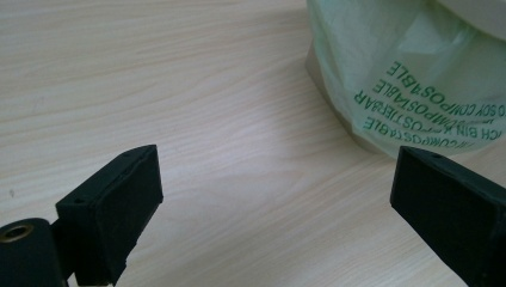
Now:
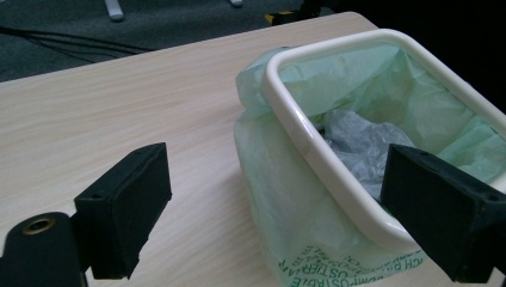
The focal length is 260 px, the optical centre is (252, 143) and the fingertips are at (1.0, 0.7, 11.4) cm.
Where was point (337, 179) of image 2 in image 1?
out of view
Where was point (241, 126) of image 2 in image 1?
out of view
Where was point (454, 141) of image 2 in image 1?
out of view
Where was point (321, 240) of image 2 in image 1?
[413, 50]
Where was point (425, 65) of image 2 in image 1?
out of view
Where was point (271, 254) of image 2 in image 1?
[346, 90]
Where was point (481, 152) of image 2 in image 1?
out of view
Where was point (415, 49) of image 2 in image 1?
out of view
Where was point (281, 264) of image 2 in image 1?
[357, 96]
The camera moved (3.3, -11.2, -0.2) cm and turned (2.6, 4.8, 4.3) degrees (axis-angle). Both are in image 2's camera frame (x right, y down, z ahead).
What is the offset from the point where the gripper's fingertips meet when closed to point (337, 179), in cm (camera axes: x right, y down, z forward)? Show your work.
Same point in image 1: out of view, so can't triangulate
Depth: about 14.8 cm
Right of the camera = (x - centre x) * depth / focal length = (337 - 252) * 14.8 / 260 = 4.8 cm
Down from the camera = (y - centre y) * depth / focal length = (179 - 143) * 14.8 / 260 = 2.0 cm
Offset = (right, down, depth) - fingertips = (4.8, 2.0, 14.8) - (1.0, 0.7, 11.4) = (3.8, 1.3, 3.4) cm
Between the fingers? no
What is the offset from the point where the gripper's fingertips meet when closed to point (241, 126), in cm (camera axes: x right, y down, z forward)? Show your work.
Same point in image 1: out of view, so can't triangulate
Depth: about 21.1 cm
Right of the camera = (x - centre x) * depth / focal length = (241 - 252) * 21.1 / 260 = -0.9 cm
Down from the camera = (y - centre y) * depth / focal length = (126 - 143) * 21.1 / 260 = -1.4 cm
Offset = (right, down, depth) - fingertips = (-0.9, -1.4, 21.1) - (1.0, 0.7, 11.4) = (-1.9, -2.1, 9.7) cm
Between the fingers? no
